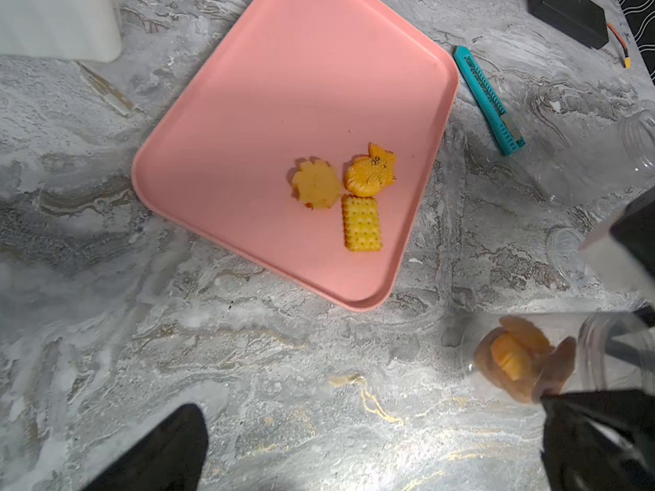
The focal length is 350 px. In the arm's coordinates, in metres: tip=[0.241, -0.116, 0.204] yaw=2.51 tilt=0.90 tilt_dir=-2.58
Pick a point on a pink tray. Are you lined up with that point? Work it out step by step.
Pink tray: pixel (263, 67)
Going straight down, the gripper lands at: (271, 388)
Gap right in the image: about -0.032 m
Gap up in the image: about 0.257 m
Image right, in the arm's axes = (cos(yaw), sin(yaw)) = (cos(2.51), sin(2.51)) = (-0.807, 0.590)
Image up, in the arm's axes = (-sin(yaw), cos(yaw)) = (-0.590, -0.807)
Move = gap right * image right + gap up * image up = -0.032 * (-0.807, 0.590) + 0.257 * (-0.590, -0.807) = (-0.126, -0.226) m
Goal = tip + move = (0.241, -0.116) + (-0.126, -0.226) = (0.115, -0.342) m
Length of the move = sqrt((-0.126)^2 + (-0.226)^2) = 0.259 m
Lined up (within 0.02 m)? 0.259 >= 0.02, so no
